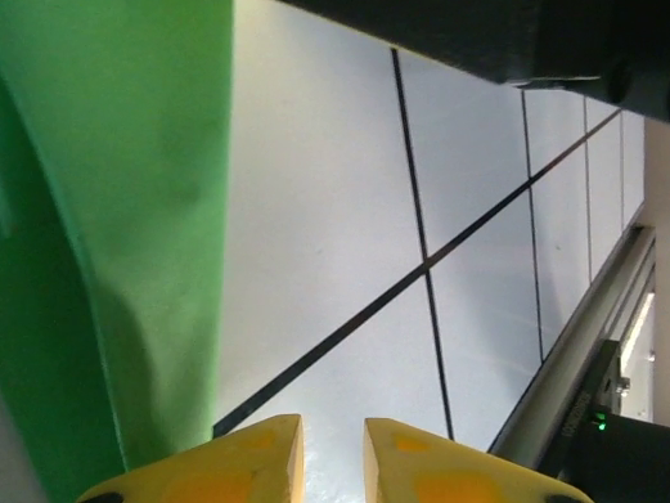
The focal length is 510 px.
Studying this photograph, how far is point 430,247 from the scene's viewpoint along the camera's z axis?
171 mm

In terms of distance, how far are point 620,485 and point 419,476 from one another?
11.04 inches

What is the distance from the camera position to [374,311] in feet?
0.49

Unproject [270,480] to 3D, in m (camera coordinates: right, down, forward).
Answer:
(-0.009, 0.031, 0.068)

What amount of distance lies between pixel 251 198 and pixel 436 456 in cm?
6.4

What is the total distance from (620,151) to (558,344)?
7.24 inches

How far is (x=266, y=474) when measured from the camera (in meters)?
0.07

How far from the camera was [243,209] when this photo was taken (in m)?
0.11

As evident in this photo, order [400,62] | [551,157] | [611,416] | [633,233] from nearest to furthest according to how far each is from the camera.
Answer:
[400,62], [551,157], [611,416], [633,233]

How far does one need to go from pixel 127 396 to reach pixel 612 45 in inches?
3.78

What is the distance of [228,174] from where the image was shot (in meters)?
0.10

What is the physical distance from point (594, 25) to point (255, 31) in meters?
0.07

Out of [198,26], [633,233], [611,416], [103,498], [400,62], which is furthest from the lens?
[633,233]

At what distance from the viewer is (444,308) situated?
182 mm

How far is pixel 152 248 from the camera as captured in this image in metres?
0.09

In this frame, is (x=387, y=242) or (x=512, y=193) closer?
(x=387, y=242)

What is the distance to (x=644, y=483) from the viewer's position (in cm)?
27.9

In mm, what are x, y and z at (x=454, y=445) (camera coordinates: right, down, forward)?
(18, 30, 78)

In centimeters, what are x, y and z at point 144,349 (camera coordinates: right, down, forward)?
(-3.5, 1.8, 9.1)

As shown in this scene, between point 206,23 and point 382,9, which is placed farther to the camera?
point 206,23

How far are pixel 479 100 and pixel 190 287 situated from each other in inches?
5.57

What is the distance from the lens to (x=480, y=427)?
0.21m

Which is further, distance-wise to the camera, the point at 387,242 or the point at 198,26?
the point at 387,242
